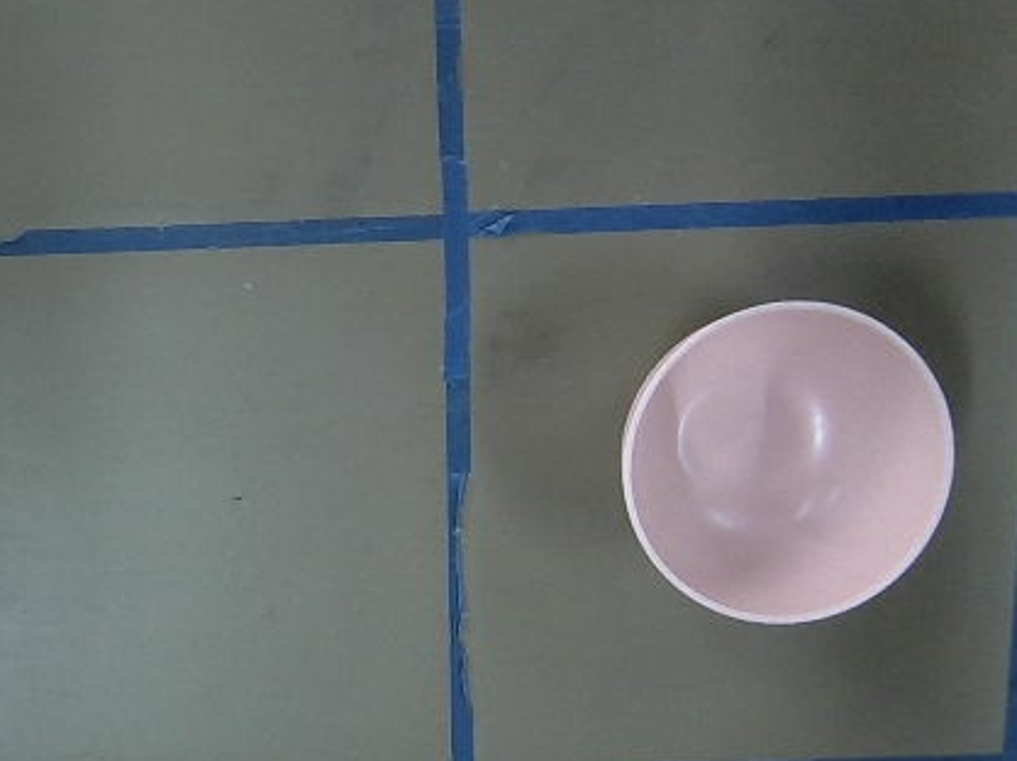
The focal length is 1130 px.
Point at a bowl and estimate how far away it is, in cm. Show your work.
Position in the image: (786, 445)
Edge pixels: (787, 301), (787, 623)
Span in pixels = 623 - 301 = 322 px
Physical span ≈ 11.7 cm
Depth = focal length * physical span / span in pixels = 1130 * 11.7 / 322 = 41.1 cm
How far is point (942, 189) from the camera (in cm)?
43.4
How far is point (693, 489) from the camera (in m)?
0.455
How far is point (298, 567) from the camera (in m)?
0.468
